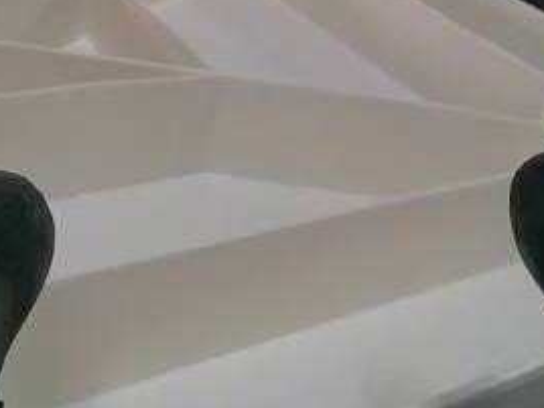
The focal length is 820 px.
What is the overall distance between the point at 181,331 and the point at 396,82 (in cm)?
14.9

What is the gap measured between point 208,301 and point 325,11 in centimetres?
17.1

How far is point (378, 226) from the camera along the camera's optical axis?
17.2 centimetres

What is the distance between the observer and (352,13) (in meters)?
0.287

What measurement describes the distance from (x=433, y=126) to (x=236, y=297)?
0.266ft

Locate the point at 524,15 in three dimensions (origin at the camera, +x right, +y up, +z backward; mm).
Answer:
(87, 66, -285)

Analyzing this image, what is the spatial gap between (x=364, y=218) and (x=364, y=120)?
0.047 metres

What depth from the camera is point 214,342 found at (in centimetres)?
15.8

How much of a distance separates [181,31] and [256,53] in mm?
27

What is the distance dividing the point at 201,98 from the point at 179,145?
0.013 m

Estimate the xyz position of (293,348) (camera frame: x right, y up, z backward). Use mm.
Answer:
(4, -28, -166)

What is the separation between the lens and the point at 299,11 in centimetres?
30.8

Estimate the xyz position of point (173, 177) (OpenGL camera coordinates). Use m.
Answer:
(-0.025, 0.007, -0.206)

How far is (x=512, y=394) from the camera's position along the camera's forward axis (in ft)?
0.439

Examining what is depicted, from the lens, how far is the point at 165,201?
0.646ft

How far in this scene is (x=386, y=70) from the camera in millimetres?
276

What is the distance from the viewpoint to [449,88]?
26.6 cm

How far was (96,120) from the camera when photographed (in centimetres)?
18.9
